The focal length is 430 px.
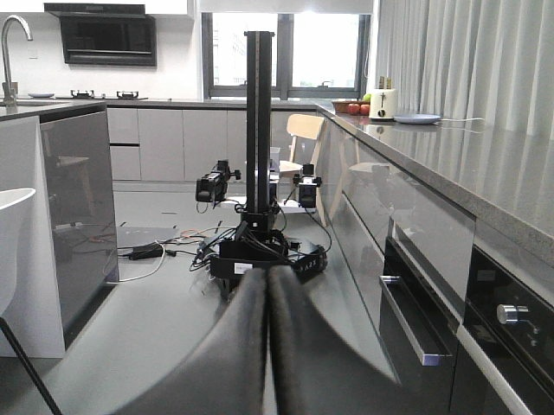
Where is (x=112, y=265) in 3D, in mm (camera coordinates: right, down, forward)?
(-779, 396, 2176)

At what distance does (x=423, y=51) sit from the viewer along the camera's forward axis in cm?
305.5

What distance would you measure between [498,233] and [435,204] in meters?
0.275

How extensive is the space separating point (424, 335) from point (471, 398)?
246mm

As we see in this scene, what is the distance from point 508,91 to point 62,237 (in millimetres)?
1977

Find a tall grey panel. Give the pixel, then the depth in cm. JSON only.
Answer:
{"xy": [78, 224], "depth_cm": 176.3}

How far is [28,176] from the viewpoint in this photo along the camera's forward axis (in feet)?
4.647

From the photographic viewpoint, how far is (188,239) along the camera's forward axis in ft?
9.309

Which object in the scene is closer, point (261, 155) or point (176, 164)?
point (261, 155)

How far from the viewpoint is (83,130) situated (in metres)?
1.785

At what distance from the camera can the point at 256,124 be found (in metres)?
2.050

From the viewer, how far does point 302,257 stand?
2196mm

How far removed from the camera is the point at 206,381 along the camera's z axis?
0.066 meters

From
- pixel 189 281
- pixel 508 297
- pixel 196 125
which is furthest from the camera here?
pixel 196 125

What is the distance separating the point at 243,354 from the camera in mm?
75

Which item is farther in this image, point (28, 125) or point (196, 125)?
point (196, 125)

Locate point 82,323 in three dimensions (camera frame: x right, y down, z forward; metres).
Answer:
(-0.784, 0.583, 1.847)

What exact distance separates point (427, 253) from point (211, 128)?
3.188 m
